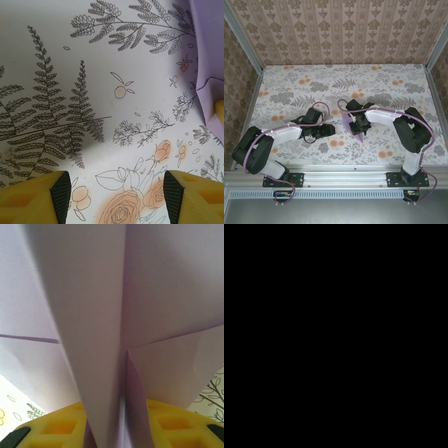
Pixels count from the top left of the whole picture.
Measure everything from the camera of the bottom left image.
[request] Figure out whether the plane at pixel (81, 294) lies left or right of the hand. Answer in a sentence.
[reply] The lateral correction needed for the plane at pixel (81, 294) is to the left.
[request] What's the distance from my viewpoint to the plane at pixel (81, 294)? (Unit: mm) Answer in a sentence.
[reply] The picture puts the plane at pixel (81, 294) at a depth of 69 millimeters.
